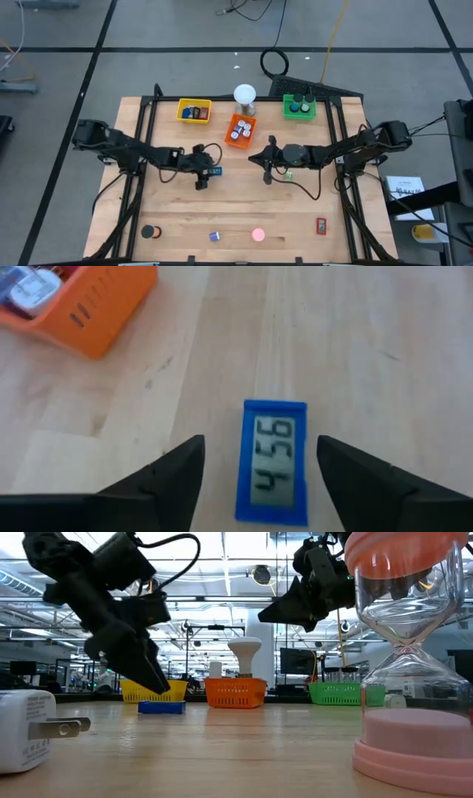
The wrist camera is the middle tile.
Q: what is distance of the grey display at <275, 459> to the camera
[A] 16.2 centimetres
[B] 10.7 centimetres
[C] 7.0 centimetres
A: B
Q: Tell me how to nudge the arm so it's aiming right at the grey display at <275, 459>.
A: right 0.6 centimetres, down 0.5 centimetres
